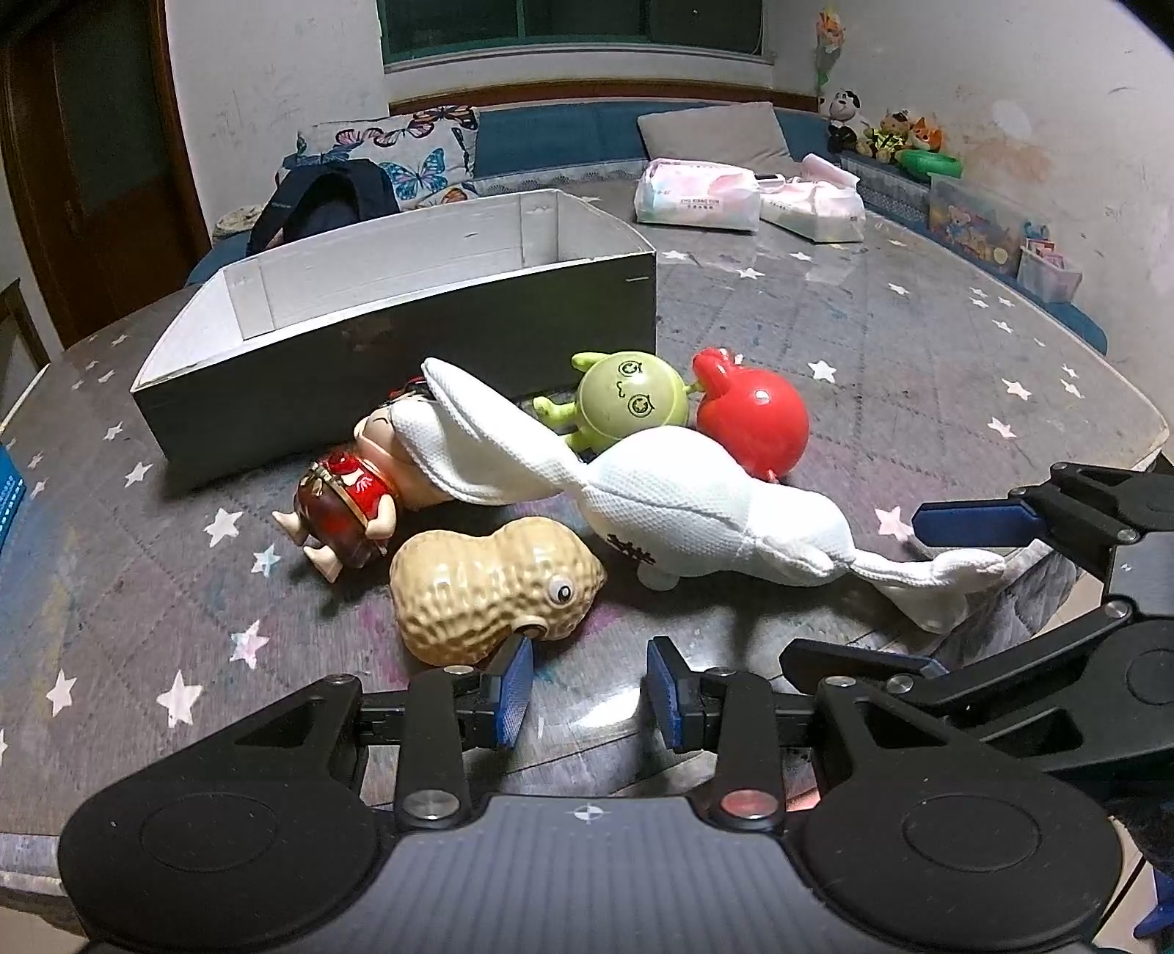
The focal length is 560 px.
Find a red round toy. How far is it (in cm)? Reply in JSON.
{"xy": [756, 422], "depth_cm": 21.3}
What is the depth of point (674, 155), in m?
1.655
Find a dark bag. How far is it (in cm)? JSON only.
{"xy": [322, 201], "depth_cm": 108.5}
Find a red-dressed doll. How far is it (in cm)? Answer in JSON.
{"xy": [353, 500], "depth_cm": 18.5}
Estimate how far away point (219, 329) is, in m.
0.322
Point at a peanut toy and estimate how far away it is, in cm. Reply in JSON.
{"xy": [492, 588], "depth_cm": 17.1}
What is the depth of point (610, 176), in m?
1.719
